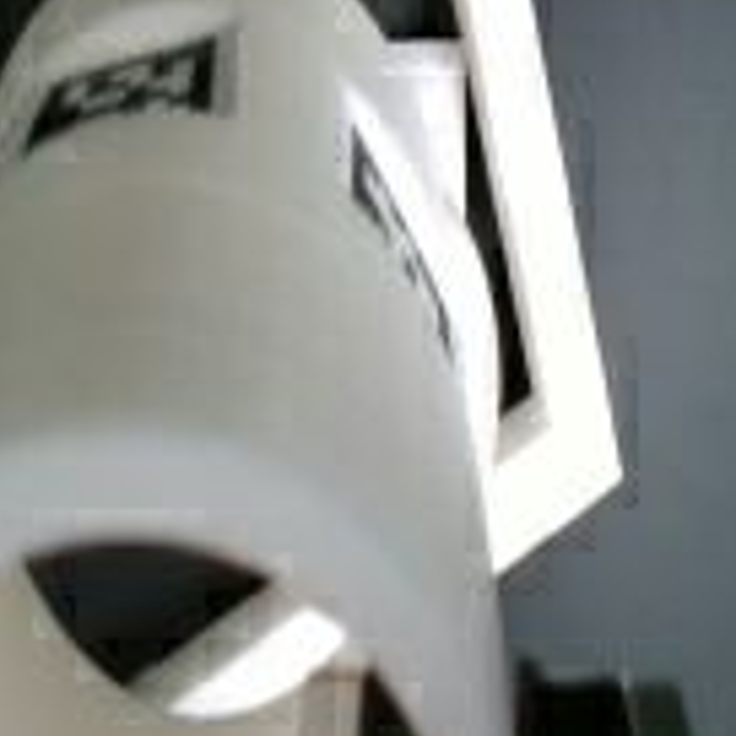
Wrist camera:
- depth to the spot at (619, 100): 313 mm
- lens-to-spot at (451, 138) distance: 294 mm
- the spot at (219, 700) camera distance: 299 mm
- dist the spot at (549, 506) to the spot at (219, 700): 119 mm
